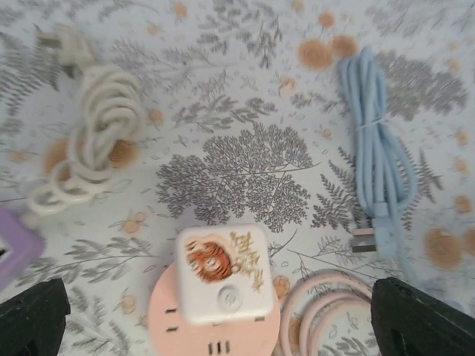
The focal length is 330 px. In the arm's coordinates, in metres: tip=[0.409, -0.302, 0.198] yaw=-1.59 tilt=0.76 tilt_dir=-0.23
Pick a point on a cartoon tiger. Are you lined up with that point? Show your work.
Cartoon tiger: pixel (210, 261)
Spot straight below the gripper: (184, 290)
Error right in the image ≈ 0.016 m
Error up in the image ≈ 0.016 m
Image right, in the arm's axes = (cos(yaw), sin(yaw)) = (cos(-1.59), sin(-1.59)) = (-0.019, -1.000)
Image up, in the arm's axes = (-sin(yaw), cos(yaw)) = (1.000, -0.019)
Move = error right × image right + error up × image up = 0.016 × (-0.019, -1.000) + 0.016 × (1.000, -0.019) = (0.016, -0.016) m
New position = tip + move = (0.409, -0.302) + (0.016, -0.016) = (0.425, -0.318) m
Distance to move = √(0.016² + (-0.016)²) = 0.023 m
Lined up (within 0.02 m)? 0.023 ≥ 0.02, so no
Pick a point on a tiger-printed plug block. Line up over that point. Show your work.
Tiger-printed plug block: pixel (226, 287)
Spot straight below the gripper: (184, 290)
Error right in the image ≈ 0.025 m
Error up in the image ≈ 0.001 m
Image right, in the arm's axes = (cos(yaw), sin(yaw)) = (cos(-1.59), sin(-1.59)) = (-0.019, -1.000)
Image up, in the arm's axes = (-sin(yaw), cos(yaw)) = (1.000, -0.019)
Move = error right × image right + error up × image up = 0.025 × (-0.019, -1.000) + 0.001 × (1.000, -0.019) = (0.001, -0.025) m
New position = tip + move = (0.409, -0.302) + (0.001, -0.025) = (0.410, -0.327) m
Distance to move = √(0.001² + (-0.025)²) = 0.025 m
Lined up before moving (within 0.02 m)? 0.025 ≥ 0.02, so no
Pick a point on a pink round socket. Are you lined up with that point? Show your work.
Pink round socket: pixel (232, 342)
Spot straight below the gripper: (184, 290)
Error right in the image ≈ 0.042 m
Error up in the image ≈ -0.038 m
Image right, in the arm's axes = (cos(yaw), sin(yaw)) = (cos(-1.59), sin(-1.59)) = (-0.019, -1.000)
Image up, in the arm's axes = (-sin(yaw), cos(yaw)) = (1.000, -0.019)
Move = error right × image right + error up × image up = 0.042 × (-0.019, -1.000) + (-0.038) × (1.000, -0.019) = (-0.039, -0.041) m
New position = tip + move = (0.409, -0.302) + (-0.039, -0.041) = (0.370, -0.343) m
Distance to move = √((-0.039)² + (-0.041)²) = 0.057 m
Lined up (within 0.02 m)? 0.057 ≥ 0.02, so no
